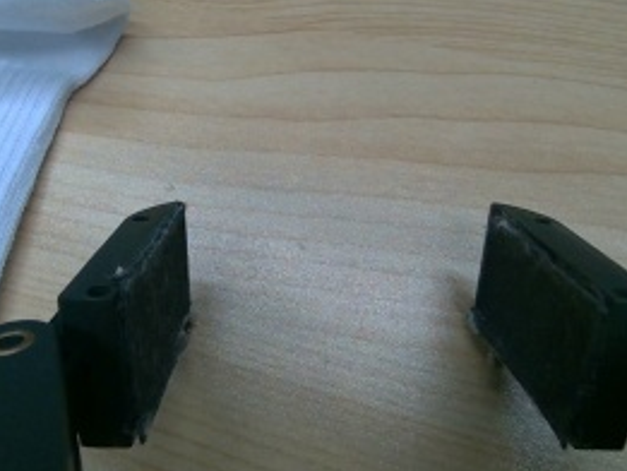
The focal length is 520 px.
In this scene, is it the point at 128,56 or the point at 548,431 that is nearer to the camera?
the point at 548,431

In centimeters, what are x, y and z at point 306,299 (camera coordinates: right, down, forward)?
(-0.2, 1.3, 10.6)

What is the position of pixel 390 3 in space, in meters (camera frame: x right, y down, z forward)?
(0.022, -0.067, 0.149)

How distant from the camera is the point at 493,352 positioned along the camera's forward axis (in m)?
0.099

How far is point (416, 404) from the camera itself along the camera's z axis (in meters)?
0.097

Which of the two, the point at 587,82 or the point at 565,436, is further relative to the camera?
the point at 587,82

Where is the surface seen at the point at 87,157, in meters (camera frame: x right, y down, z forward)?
(-0.053, -0.018, 0.121)

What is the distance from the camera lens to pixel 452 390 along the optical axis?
0.322 feet

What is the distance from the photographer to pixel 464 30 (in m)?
0.145

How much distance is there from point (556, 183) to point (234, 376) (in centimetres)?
8.3

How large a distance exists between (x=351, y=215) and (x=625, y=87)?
8.2 centimetres

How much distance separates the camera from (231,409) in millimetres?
95

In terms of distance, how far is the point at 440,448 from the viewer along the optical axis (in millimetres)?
93

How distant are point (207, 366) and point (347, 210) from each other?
0.044 meters

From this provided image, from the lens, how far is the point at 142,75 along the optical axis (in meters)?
0.133

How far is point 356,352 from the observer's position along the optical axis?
0.101 meters

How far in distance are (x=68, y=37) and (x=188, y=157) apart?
0.048 meters

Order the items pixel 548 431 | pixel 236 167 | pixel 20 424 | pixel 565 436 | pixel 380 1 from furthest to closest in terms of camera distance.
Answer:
pixel 380 1 → pixel 236 167 → pixel 548 431 → pixel 565 436 → pixel 20 424

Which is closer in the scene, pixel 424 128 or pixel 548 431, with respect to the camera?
pixel 548 431

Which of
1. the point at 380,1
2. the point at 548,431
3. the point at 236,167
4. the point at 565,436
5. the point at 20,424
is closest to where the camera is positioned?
the point at 20,424

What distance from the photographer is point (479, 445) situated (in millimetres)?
94

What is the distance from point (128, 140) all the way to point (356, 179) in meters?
0.055
